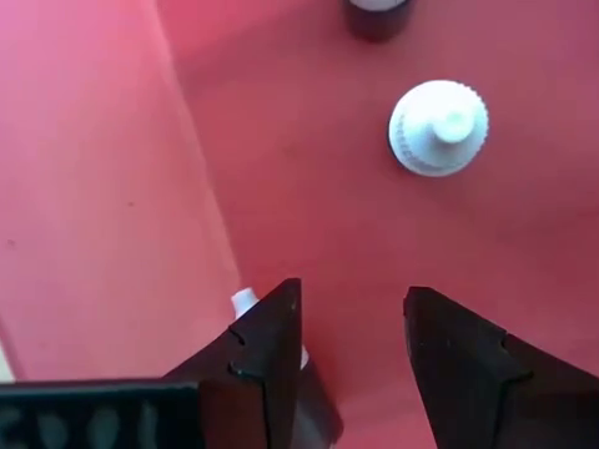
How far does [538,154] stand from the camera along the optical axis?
10.2cm

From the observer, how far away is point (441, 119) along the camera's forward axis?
0.320ft

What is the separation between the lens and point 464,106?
9.7 cm

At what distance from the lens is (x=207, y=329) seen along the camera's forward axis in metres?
0.13

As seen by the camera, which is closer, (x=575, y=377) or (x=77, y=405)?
(x=77, y=405)

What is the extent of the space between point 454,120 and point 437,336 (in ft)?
0.17

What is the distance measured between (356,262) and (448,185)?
1.31 inches

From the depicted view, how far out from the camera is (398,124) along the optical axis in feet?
0.34

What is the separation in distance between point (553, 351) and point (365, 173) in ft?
0.24

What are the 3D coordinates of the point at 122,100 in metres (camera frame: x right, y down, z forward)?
(-0.051, -0.036, 0.119)

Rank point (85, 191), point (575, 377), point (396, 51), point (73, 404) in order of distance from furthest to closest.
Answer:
point (85, 191), point (396, 51), point (575, 377), point (73, 404)

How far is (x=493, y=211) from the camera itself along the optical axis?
0.350 ft

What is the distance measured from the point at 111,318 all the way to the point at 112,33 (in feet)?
0.28

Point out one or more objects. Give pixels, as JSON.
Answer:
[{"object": "small bottle", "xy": [245, 299]}]

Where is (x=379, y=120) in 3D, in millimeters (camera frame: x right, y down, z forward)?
(22, -28, 108)

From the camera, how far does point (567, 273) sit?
0.11 meters

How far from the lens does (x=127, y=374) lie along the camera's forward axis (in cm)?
13.4

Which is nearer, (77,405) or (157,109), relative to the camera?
(77,405)
